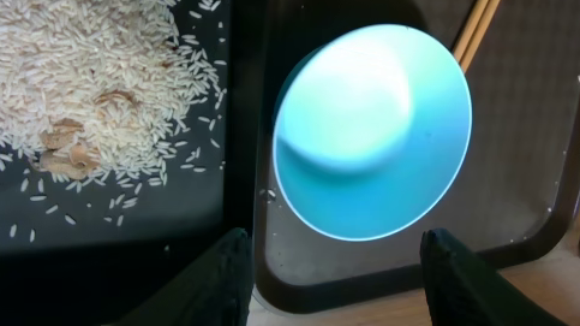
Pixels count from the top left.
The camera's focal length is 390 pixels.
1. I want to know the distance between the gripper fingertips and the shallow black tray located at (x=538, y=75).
27.8 cm
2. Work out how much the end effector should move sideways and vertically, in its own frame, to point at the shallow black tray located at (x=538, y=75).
16.4 cm right; 3.9 cm down
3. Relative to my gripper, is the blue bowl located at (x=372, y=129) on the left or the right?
right
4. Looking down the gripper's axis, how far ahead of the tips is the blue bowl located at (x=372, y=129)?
15.4 cm
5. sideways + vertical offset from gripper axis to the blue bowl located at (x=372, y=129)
2.6 cm right; 5.1 cm down
